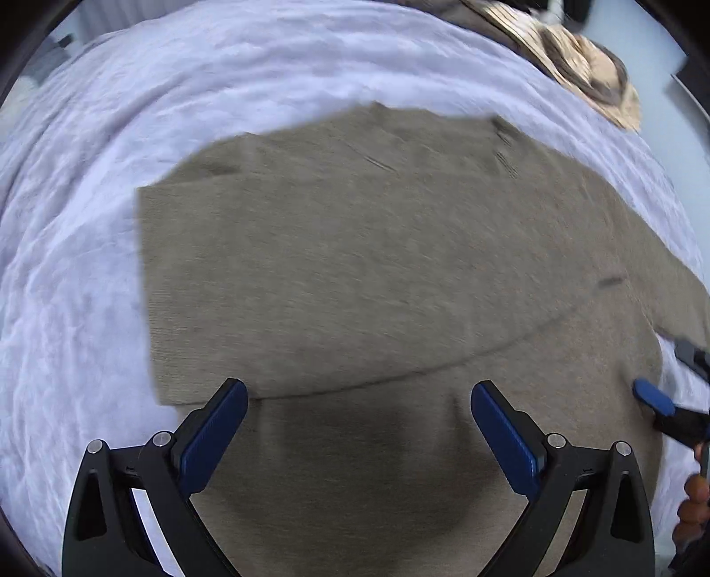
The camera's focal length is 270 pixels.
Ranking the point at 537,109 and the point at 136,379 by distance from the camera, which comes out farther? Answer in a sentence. I'd go with the point at 537,109.
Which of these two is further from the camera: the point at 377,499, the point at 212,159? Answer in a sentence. The point at 212,159 is the farther one.
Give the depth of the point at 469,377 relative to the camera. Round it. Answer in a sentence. That's 13 centimeters.
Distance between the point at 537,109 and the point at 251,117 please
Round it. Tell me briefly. Estimated: 31 centimeters.
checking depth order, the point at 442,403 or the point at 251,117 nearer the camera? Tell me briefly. Closer: the point at 442,403
